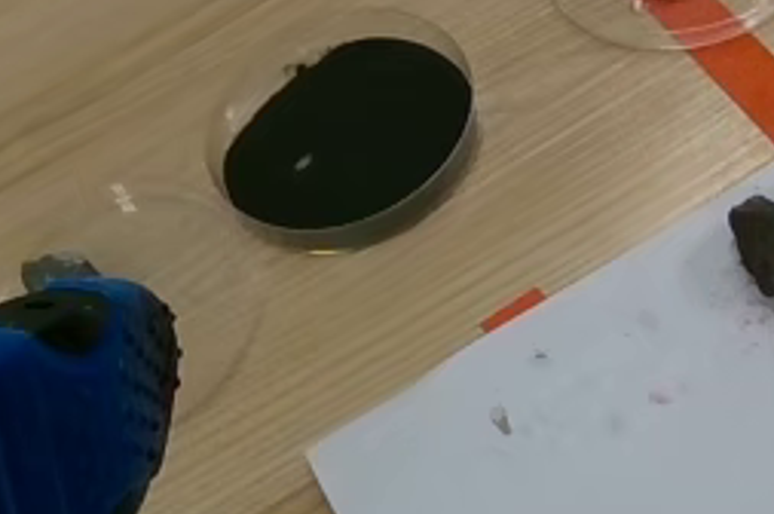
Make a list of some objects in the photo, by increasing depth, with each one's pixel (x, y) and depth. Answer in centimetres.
dark rock: [38, 273], 35.9 cm
black powder: [356, 130], 38.9 cm
petri dish: [353, 126], 39.0 cm

